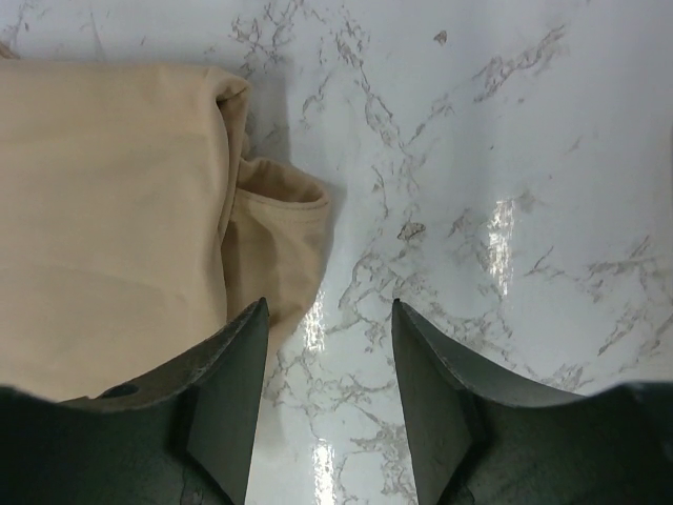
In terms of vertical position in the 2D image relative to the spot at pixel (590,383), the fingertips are further up.
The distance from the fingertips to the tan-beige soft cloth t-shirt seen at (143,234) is 10.7 cm.
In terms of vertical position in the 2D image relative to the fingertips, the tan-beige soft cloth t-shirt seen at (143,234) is further up.
